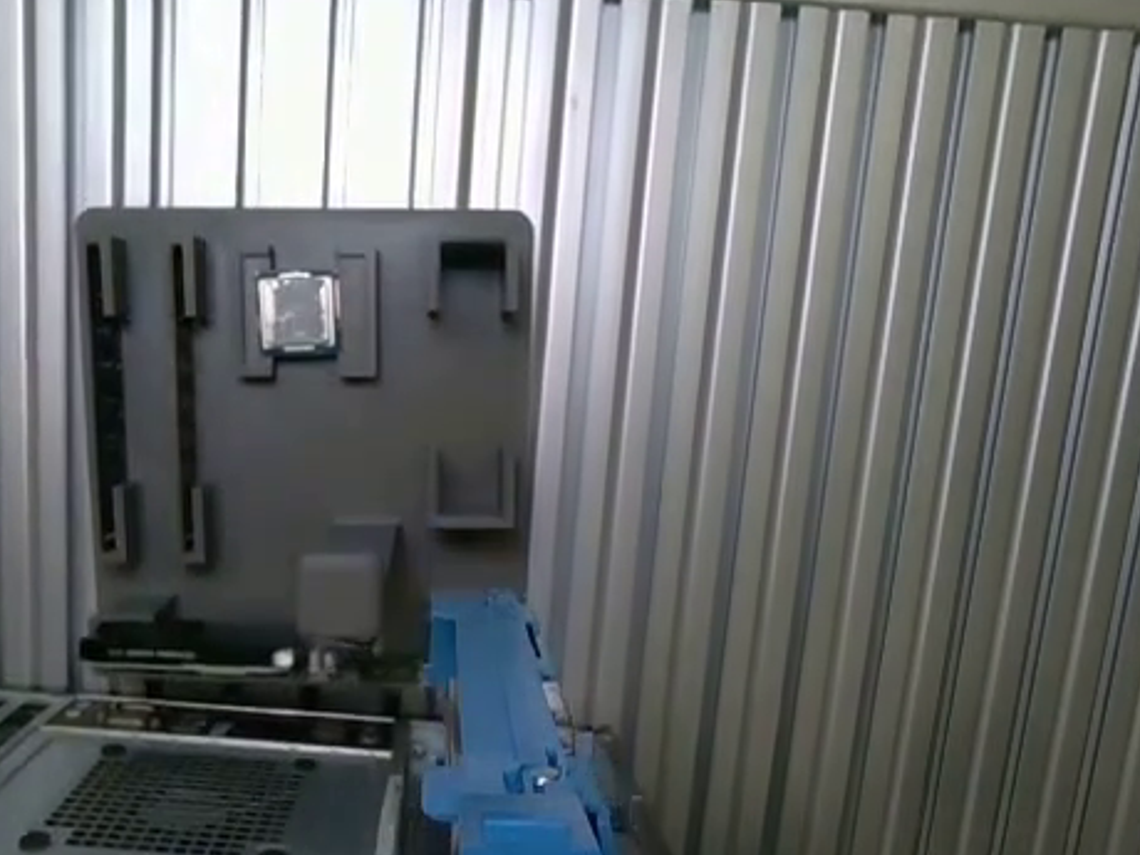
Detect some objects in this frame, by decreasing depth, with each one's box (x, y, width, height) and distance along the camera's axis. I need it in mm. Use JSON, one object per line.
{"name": "black plastic part", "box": [429, 449, 89, 84], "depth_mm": 462}
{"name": "gray plastic holder board", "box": [77, 208, 458, 441], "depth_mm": 452}
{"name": "black plastic part", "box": [240, 250, 38, 132], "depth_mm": 440}
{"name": "black plastic part", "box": [337, 250, 45, 132], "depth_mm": 434}
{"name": "black plastic part", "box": [429, 238, 94, 82], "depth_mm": 433}
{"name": "black plastic part", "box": [171, 238, 37, 330], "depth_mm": 420}
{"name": "black plastic part", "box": [84, 238, 55, 327], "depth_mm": 416}

